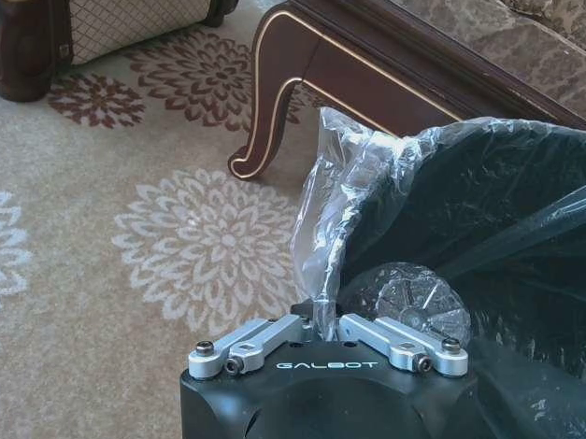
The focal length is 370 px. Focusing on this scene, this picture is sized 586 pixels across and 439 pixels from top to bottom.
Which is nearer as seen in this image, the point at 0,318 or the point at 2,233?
the point at 0,318

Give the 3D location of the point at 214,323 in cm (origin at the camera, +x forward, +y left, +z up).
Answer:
(67.5, 14.4, -19.2)

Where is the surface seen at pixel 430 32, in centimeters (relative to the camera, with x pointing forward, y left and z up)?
(57.6, -21.6, 29.4)

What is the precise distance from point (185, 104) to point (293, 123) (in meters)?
0.347

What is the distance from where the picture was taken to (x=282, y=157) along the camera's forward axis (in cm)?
107.1

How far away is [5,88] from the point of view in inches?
30.68

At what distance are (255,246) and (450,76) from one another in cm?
50.6

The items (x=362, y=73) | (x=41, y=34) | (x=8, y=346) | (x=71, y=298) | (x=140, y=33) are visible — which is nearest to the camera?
(x=8, y=346)

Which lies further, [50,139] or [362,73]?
[50,139]

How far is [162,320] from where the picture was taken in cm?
64.1

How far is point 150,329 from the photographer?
0.625m

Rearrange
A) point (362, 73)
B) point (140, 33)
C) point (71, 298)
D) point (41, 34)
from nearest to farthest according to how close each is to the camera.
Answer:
point (71, 298) → point (362, 73) → point (41, 34) → point (140, 33)

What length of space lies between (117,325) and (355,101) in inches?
23.21

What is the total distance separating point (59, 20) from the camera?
78.9 centimetres

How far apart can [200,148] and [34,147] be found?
35.9 centimetres

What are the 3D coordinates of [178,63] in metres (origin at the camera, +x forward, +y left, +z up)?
(1.181, 0.363, 0.500)

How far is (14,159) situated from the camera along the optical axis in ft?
2.411

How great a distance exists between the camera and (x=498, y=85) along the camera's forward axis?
584mm

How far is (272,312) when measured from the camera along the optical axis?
2.403 feet

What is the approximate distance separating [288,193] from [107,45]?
614 mm

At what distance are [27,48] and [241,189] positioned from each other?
1.703ft

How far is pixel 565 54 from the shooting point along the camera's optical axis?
1898 mm
